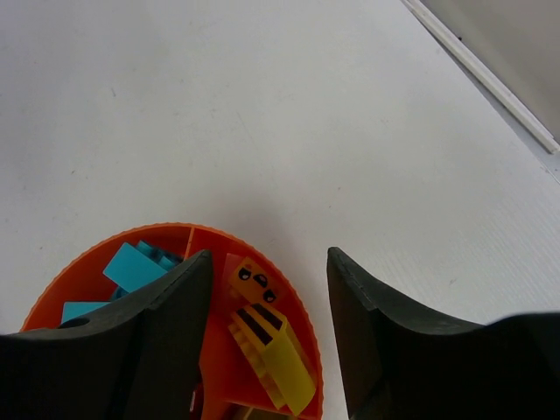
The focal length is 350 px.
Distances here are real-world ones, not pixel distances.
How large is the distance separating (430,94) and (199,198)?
0.21m

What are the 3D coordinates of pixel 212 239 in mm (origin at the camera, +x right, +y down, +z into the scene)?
(-34, 13, 170)

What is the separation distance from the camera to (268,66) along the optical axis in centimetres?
30.5

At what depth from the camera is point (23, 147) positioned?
30.5cm

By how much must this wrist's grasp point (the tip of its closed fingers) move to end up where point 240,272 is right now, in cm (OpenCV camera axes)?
(-1.4, 0.9, 1.3)

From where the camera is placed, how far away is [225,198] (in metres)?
0.27

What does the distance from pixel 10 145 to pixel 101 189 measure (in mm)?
104

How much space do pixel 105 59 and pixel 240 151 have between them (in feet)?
0.55

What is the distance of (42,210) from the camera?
286 millimetres

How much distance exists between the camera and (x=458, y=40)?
30.3cm

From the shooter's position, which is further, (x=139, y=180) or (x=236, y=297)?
(x=139, y=180)

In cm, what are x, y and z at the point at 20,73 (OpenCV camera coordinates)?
(-25.0, -13.3, 32.8)

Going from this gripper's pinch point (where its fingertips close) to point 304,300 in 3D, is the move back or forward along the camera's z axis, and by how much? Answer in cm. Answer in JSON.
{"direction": "forward", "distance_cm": 9.8}

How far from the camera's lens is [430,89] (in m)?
0.28

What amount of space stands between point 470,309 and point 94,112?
344 millimetres

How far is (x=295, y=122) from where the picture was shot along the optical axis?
287 mm

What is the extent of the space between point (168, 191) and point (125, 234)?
109 mm

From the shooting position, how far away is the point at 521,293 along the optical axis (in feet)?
0.77

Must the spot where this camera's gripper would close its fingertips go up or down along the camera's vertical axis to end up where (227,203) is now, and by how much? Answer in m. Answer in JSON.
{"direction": "up", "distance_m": 0.026}

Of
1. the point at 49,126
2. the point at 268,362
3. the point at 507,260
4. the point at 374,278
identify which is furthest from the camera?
the point at 49,126

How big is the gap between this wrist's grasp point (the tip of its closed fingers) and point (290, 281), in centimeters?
10.8

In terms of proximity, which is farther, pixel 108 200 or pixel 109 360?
pixel 108 200

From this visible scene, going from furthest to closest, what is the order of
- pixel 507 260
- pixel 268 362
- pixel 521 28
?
pixel 521 28 > pixel 507 260 > pixel 268 362

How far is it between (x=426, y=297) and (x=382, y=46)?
21.4 cm

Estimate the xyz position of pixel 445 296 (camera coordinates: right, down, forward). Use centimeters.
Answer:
(11.5, 5.8, 24.0)

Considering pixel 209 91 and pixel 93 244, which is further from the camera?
pixel 209 91

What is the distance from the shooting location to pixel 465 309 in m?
0.24
